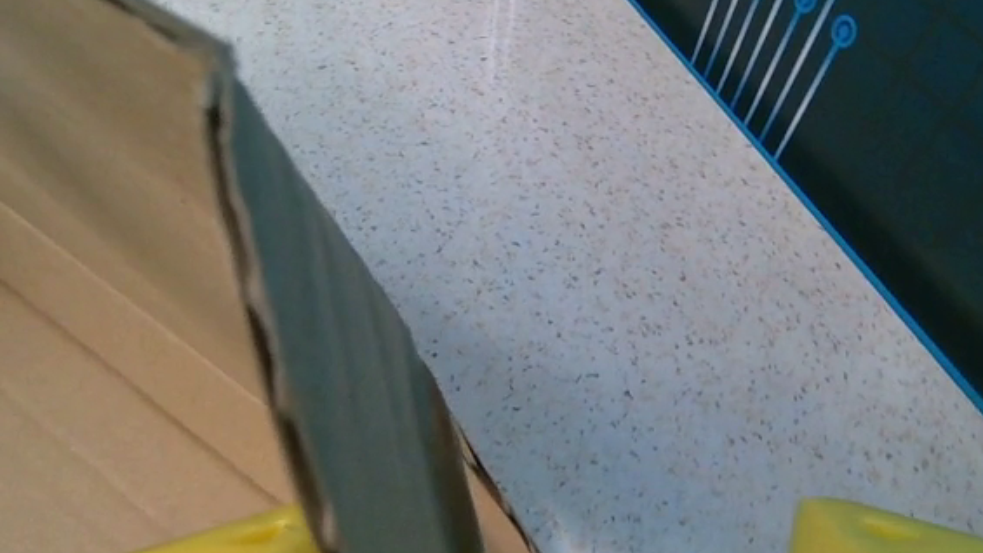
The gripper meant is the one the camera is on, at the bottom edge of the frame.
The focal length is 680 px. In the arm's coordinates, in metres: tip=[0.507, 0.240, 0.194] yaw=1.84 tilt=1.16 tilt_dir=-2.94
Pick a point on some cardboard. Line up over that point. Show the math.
Cardboard: pixel (122, 320)
Going straight down, the gripper lands: below the image
Error right in the image ~ -0.161 m
Error up in the image ~ 0.135 m
Image right, in the arm's axes = (cos(yaw), sin(yaw)) = (cos(1.84), sin(1.84)) = (-0.266, 0.964)
Image up, in the arm's axes = (-sin(yaw), cos(yaw)) = (-0.964, -0.266)
Move = error right * image right + error up * image up = -0.161 * (-0.266, 0.964) + 0.135 * (-0.964, -0.266) = (-0.087, -0.191) m
New position = tip + move = (0.507, 0.240) + (-0.087, -0.191) = (0.420, 0.049) m
Length of the move = sqrt((-0.087)**2 + (-0.191)**2) = 0.210 m
Lined up before the move (within 0.02 m)? 0.210 >= 0.02, so no
